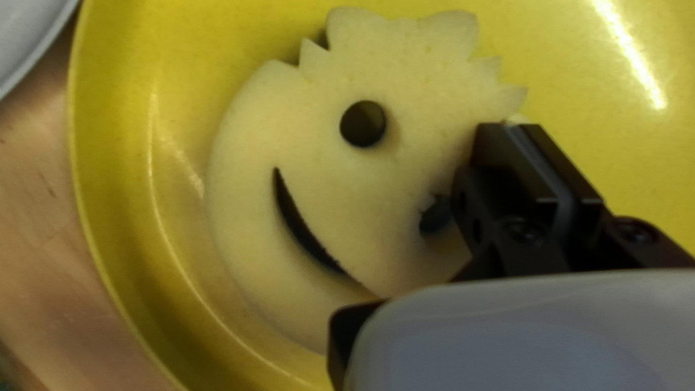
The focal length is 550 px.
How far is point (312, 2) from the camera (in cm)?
18.7
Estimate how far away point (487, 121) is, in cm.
15.2
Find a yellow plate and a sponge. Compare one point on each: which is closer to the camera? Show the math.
Yellow plate: at (154, 2), depth ~ 18.4 cm
Sponge: at (376, 198), depth ~ 15.8 cm
Compare the depths: 15.8 < 18.4
Closer to the camera: sponge
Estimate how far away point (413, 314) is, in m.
0.075
